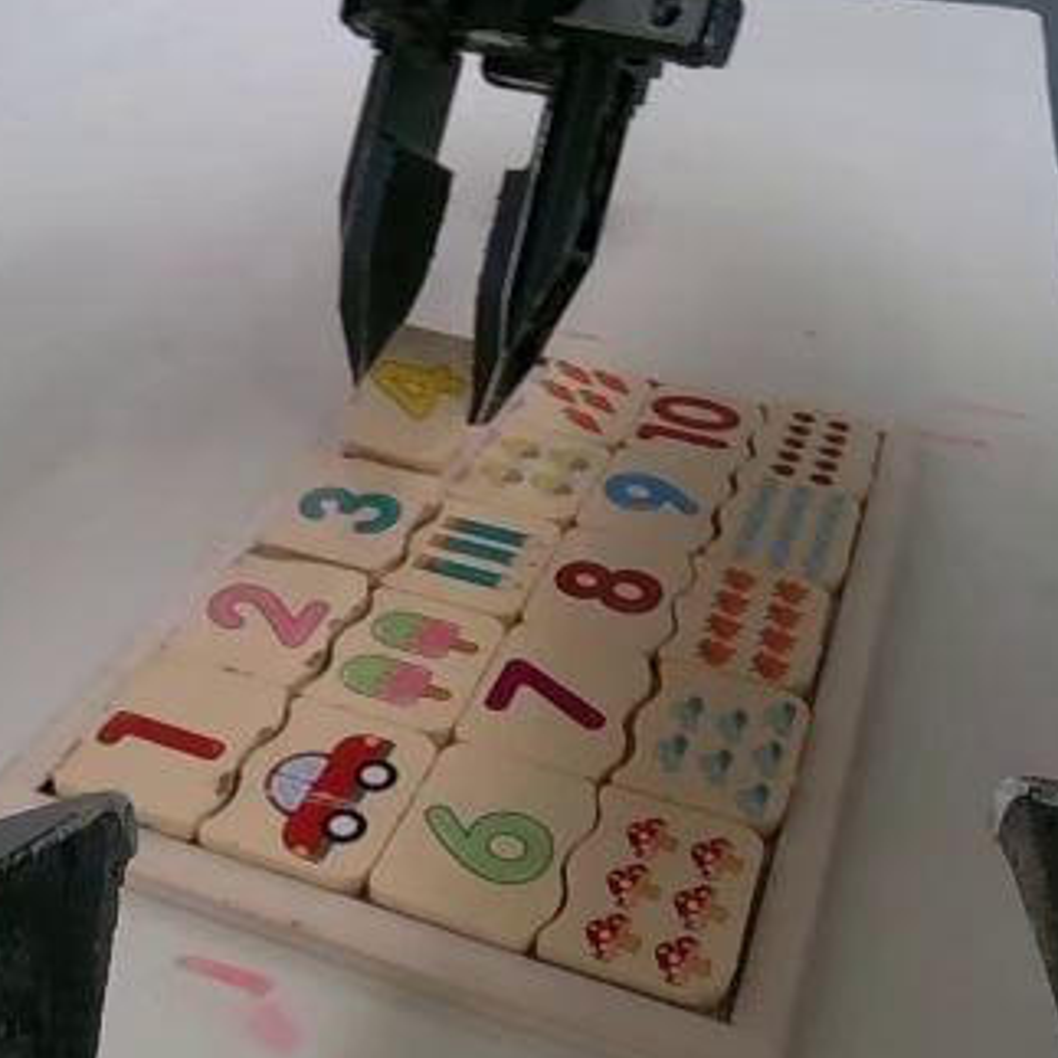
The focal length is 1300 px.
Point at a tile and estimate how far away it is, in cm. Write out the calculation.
Position in the image: (473, 863)
Endpoints: (406, 816), (561, 869)
Size in the image = sqrt((561 - 406)**2 + (869 - 816)**2) = 164 px
Actual size ~ 2.6 cm
Depth = focal length * actual size / size in the image = 1300 * 2.6 / 164 = 20.6 cm
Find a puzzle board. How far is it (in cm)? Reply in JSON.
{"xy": [496, 732], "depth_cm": 22.4}
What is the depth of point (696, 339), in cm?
35.7
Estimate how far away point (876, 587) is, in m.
0.268
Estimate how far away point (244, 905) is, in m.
0.194
